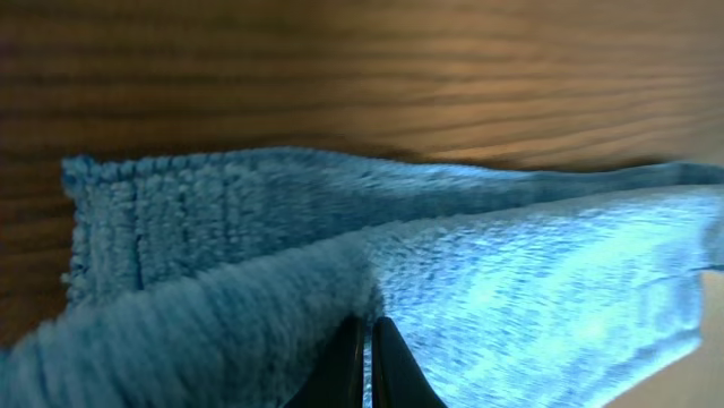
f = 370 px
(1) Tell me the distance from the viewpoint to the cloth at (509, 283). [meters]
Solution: 0.127
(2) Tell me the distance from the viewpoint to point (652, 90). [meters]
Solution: 0.172
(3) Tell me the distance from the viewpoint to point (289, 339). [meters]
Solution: 0.083
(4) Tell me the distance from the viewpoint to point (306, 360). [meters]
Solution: 0.085
